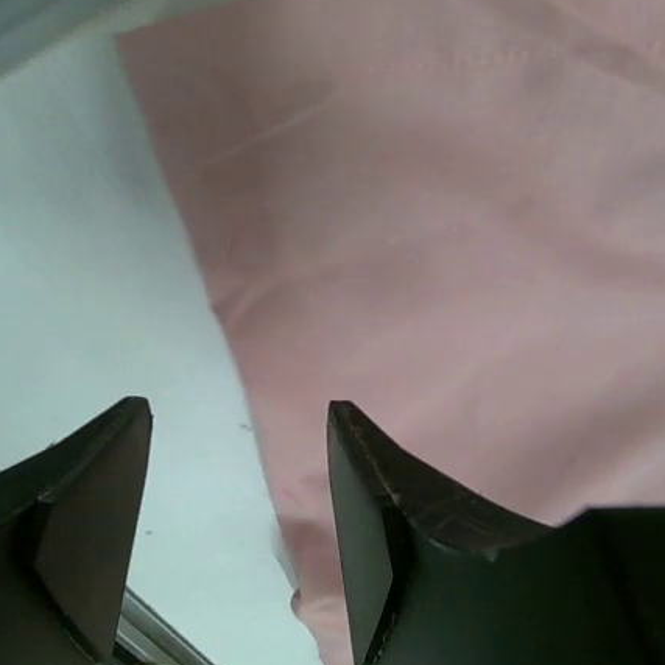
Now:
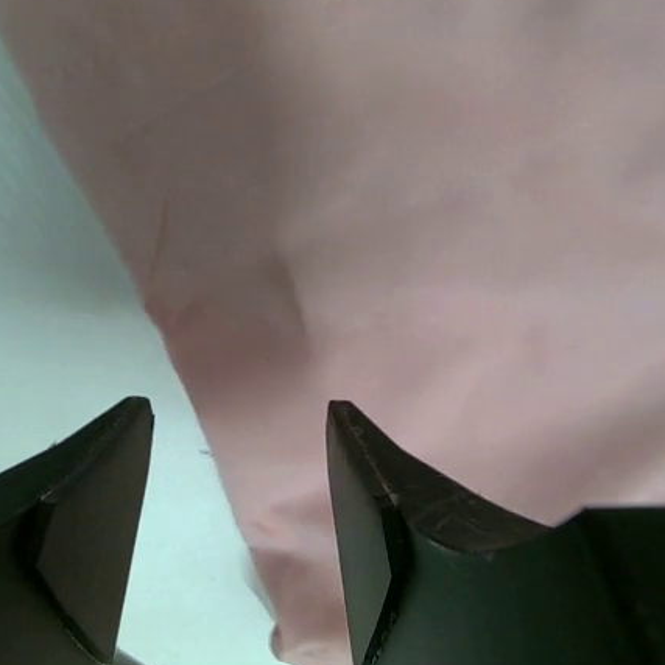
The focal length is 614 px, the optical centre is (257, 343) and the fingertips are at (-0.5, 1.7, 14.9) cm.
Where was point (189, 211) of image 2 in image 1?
[254, 228]
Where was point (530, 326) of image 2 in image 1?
[521, 330]
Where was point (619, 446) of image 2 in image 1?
[596, 436]
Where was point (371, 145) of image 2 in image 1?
[399, 180]
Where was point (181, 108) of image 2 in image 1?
[257, 146]
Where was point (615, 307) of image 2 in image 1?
[591, 315]
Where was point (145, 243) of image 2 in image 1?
[218, 252]
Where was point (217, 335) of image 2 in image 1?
[267, 328]
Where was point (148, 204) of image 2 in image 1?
[223, 222]
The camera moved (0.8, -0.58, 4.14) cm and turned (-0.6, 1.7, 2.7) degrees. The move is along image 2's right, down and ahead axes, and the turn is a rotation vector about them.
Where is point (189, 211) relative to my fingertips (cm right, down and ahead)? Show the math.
Same point in image 1: (254, 228)
Lens distortion: small
Corrected for the turn = (254, 228) rotated by (0.6, -1.7, -2.7) degrees = (230, 222)
Disparity in x = 230 - 189 = 41 px
Pixels from centre = 230 - 257 = -27 px
Depth = (focal length · move right - pixels from centre · move ahead) / disparity = (614 · 0.8 - (-27) · 4.14) / 41 = (491.2 - (-111.78)) / 41 = 602.98 / 41 = 14.7 cm
Right of the camera = (x - centre x) · depth / focal length = (189 - 257) · 14.7 / 614 = -1.6 cm
Down from the camera = (y - centre y) · depth / focal length = (211 - 343) · 14.7 / 614 = -3.2 cm
Offset = (right, down, depth) - fingertips = (-1.6, -3.2, 14.7) - (-0.5, 1.7, 14.9) = (-1.1, -4.9, -0.2) cm
Would closing now pinch that exact spot? no
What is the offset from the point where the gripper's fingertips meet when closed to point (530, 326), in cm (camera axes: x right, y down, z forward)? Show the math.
Same point in image 1: (521, 330)
Lens distortion: small
Corrected for the turn = (521, 330) rotated by (0.6, -1.7, -2.7) degrees = (499, 312)
Disparity in x = 499 - 530 = -31 px
Pixels from centre = 499 - 257 = 242 px
Depth = (focal length · move right - pixels from centre · move ahead) / disparity = (614 · 0.8 - 242 · 4.14) / (-31) = (491.2 - 1001.88) / (-31) = -510.68 / (-31) = 16.5 cm
Right of the camera = (x - centre x) · depth / focal length = (530 - 257) · 16.5 / 614 = 7.3 cm
Down from the camera = (y - centre y) · depth / focal length = (326 - 343) · 16.5 / 614 = -0.5 cm
Offset = (right, down, depth) - fingertips = (7.3, -0.5, 16.5) - (-0.5, 1.7, 14.9) = (7.8, -2.2, 1.6) cm
Would closing now pinch that exact spot? no
